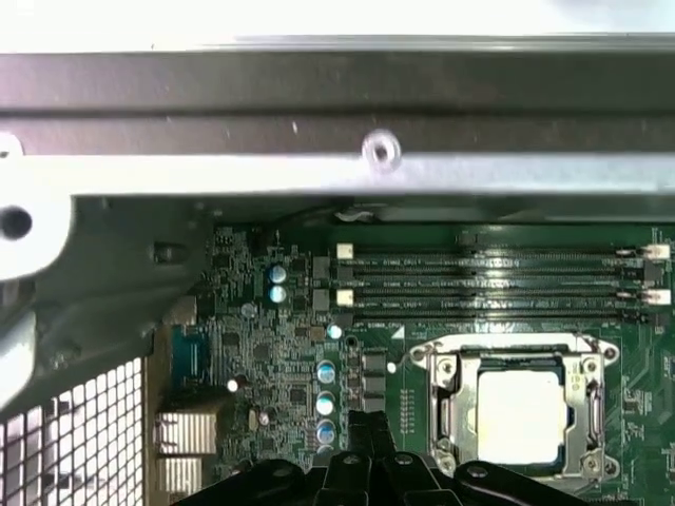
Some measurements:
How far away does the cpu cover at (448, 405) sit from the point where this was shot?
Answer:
19.6 cm.
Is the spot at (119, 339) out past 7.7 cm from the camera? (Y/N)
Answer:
Y
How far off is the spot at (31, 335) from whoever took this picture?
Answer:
Approximately 7.0 cm.
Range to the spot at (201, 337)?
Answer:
Maybe 20.0 cm.
